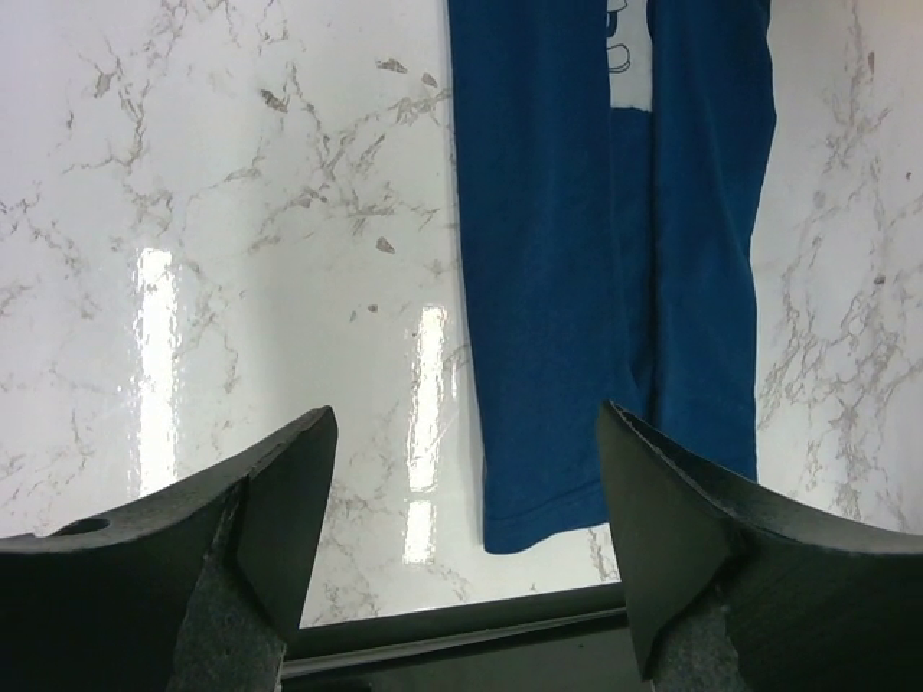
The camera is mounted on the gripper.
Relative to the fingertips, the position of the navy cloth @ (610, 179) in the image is higher.
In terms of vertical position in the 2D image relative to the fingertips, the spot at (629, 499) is further down.
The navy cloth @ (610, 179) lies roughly 23.8cm from the fingertips.
